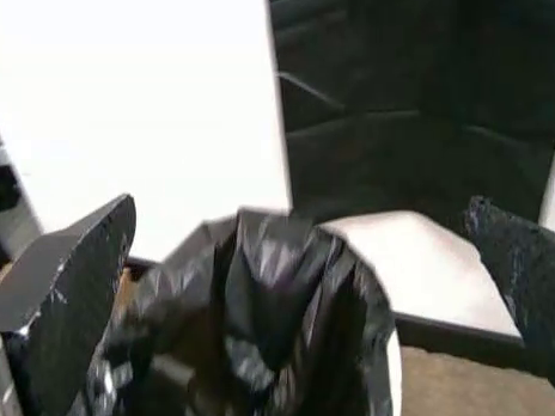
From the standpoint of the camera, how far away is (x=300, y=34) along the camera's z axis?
16.79 inches

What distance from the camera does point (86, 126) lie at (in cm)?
65.4

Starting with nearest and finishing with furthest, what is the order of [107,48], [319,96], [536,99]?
[536,99], [319,96], [107,48]

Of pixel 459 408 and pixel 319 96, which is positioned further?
pixel 459 408

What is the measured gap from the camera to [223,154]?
59.5 centimetres

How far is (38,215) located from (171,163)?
408 millimetres

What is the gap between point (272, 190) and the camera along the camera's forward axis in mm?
599

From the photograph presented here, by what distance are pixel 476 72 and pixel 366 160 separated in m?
0.146

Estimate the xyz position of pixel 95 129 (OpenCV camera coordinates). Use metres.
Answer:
(-0.318, -0.102, 0.652)

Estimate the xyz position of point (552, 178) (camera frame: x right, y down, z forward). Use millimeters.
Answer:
(277, -22, 403)

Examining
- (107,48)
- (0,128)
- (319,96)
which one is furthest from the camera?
(0,128)

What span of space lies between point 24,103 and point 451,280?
0.756 metres

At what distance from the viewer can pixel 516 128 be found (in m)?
0.399

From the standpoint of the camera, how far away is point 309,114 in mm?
473

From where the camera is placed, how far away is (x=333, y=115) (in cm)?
47.3

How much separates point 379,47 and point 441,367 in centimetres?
40.4

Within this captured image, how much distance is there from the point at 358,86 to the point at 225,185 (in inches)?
10.14

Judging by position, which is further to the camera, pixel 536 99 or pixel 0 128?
pixel 0 128

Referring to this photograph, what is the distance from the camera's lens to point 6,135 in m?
0.735

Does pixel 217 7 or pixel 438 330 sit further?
pixel 438 330

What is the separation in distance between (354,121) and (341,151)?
35 millimetres

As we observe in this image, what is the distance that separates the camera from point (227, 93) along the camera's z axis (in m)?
0.542

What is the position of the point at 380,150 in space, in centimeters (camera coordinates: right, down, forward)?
(12.7, -5.4, 48.7)
